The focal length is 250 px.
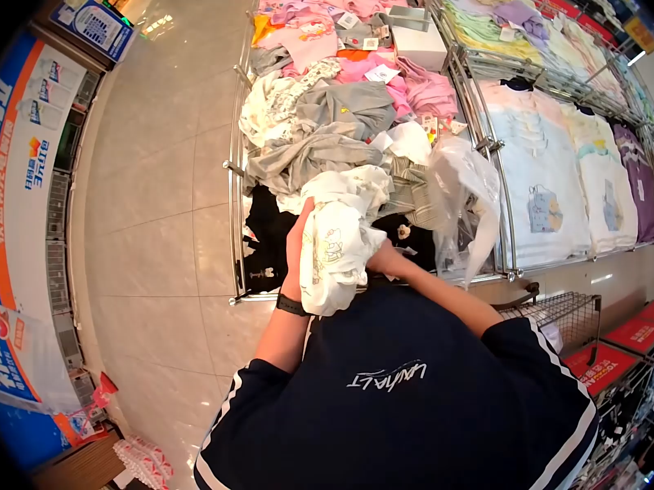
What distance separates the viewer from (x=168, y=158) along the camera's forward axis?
1.713 meters

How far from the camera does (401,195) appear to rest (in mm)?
625

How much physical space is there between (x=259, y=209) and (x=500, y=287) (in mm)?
1484

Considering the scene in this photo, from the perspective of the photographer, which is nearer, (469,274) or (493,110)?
(469,274)

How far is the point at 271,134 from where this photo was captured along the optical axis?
0.662 m

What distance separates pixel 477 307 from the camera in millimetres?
382

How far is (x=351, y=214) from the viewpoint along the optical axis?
31.7cm

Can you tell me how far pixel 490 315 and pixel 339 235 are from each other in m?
0.309

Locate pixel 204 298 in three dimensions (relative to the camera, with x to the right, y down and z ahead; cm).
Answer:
(-84.3, 35.8, 154.8)

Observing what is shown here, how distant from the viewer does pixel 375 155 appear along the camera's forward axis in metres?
0.583

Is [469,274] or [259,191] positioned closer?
[469,274]

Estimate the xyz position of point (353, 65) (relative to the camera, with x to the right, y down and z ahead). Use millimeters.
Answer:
(67, -527, 594)

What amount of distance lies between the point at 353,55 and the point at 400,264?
0.728 m

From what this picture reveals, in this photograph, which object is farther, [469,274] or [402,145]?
[402,145]

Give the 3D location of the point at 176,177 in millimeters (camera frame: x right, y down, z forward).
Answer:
(-1188, -533, 1661)

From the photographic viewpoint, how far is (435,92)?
62.6cm

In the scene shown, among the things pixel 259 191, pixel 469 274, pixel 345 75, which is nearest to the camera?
pixel 469 274

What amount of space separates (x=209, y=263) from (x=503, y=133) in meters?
1.736

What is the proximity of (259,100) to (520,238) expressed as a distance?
0.943m

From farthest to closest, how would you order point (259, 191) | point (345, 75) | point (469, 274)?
1. point (259, 191)
2. point (345, 75)
3. point (469, 274)

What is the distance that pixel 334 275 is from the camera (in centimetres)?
31.9

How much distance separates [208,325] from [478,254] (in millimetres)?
1669

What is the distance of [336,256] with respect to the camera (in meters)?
0.316
